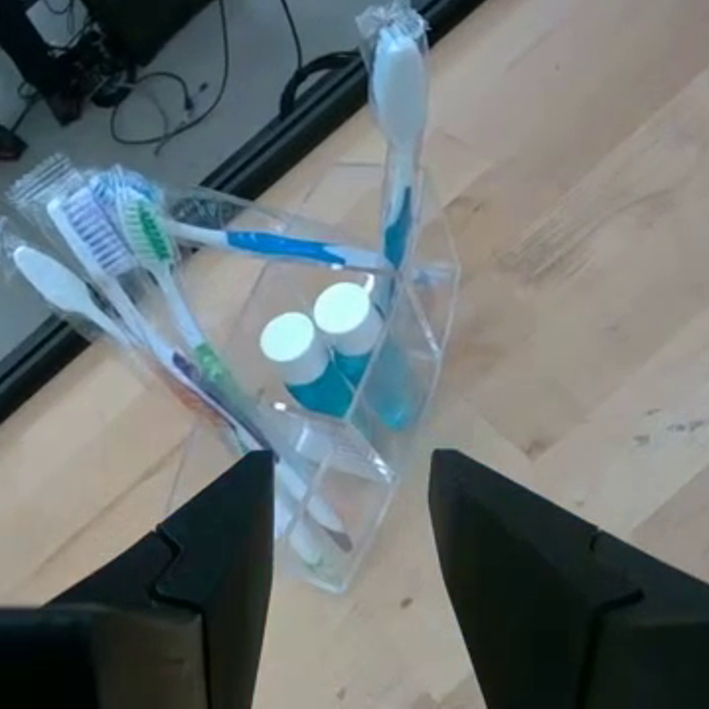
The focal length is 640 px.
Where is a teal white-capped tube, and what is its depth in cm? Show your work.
Position in the image: (291, 344)
Edge pixels: (276, 319), (334, 416)
Apparent size = √((334 - 276)² + (416 - 319)²) = 113 px
Real size ≈ 4.6 cm
Distance from the camera = focal length × real size / apparent size = 640 × 4.6 / 113 = 26.1 cm
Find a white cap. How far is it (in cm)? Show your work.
Position in the image: (348, 316)
Edge pixels: (327, 291), (374, 346)
Apparent size = √((374 - 327)² + (346 - 291)²) = 72 px
Real size ≈ 2.8 cm
Distance from the camera = focal length × real size / apparent size = 640 × 2.8 / 72 = 24.9 cm
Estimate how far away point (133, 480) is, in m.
0.365
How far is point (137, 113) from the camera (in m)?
2.102
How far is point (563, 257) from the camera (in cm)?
32.0
